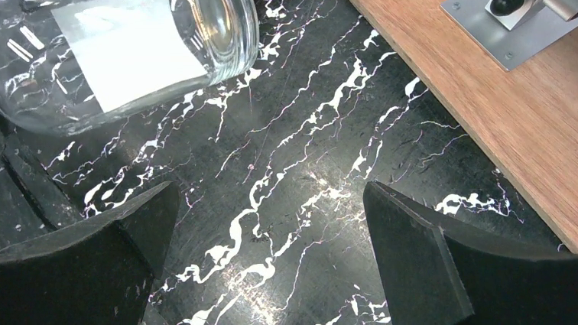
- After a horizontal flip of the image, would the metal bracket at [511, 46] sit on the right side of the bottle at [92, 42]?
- No
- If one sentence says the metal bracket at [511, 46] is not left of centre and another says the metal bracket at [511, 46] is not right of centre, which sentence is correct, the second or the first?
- The first
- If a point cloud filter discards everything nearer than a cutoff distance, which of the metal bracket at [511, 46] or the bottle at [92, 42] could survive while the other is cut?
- The metal bracket
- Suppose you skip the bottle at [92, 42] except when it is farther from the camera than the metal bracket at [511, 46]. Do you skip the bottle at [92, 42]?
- Yes
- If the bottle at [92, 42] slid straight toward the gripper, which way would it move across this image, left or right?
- Right
